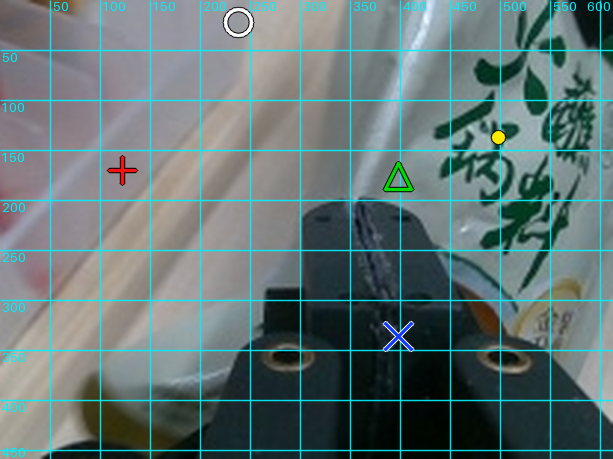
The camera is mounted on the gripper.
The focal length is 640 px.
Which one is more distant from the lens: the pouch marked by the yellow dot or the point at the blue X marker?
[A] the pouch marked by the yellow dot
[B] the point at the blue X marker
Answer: A
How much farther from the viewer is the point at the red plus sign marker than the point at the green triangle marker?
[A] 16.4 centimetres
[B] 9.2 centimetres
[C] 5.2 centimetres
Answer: B
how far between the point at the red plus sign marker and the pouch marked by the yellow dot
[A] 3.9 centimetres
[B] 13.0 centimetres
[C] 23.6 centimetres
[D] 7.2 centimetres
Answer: B
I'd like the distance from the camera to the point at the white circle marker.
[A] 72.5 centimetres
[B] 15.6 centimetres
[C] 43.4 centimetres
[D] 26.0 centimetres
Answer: D
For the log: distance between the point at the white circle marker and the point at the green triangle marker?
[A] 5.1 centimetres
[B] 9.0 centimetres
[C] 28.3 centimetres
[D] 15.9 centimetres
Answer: D
